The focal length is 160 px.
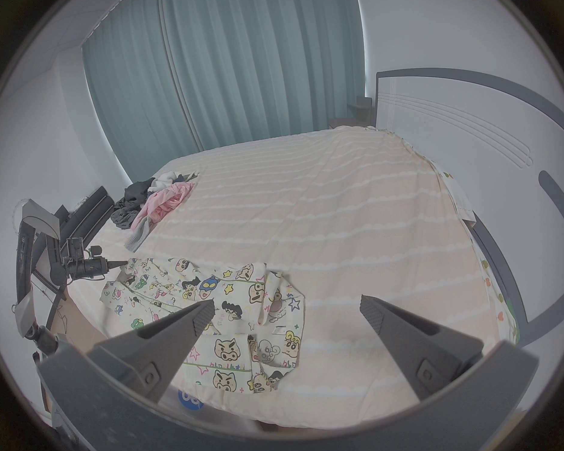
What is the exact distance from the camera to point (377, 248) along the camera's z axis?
0.298m

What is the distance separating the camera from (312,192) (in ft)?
1.661

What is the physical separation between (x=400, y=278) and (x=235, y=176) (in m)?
0.754

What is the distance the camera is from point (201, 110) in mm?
1244

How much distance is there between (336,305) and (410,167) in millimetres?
454

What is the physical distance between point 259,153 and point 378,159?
0.718 meters

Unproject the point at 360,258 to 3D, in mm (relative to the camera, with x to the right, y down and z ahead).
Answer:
(163, 69, 300)

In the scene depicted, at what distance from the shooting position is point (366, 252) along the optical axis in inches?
11.90

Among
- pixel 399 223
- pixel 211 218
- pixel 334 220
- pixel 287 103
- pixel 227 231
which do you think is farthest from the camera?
pixel 287 103

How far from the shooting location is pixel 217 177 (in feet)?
2.537

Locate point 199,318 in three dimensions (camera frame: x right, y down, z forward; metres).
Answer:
(-0.046, 0.052, 0.073)

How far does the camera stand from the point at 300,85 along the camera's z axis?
1067 millimetres

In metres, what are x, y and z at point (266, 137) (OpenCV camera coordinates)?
(-0.159, -0.881, 1.439)

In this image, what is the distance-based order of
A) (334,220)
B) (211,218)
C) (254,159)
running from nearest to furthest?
(334,220), (211,218), (254,159)

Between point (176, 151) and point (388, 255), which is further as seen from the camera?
point (176, 151)

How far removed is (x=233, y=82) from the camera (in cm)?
105.9

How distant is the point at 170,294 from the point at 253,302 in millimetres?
240

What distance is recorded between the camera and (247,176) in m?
0.714

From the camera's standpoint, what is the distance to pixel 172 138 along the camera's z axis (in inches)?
56.49

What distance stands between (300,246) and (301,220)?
88 mm

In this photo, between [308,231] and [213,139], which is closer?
[308,231]

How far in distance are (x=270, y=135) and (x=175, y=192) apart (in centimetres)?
115.4

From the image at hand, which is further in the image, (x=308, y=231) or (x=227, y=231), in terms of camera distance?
(x=227, y=231)
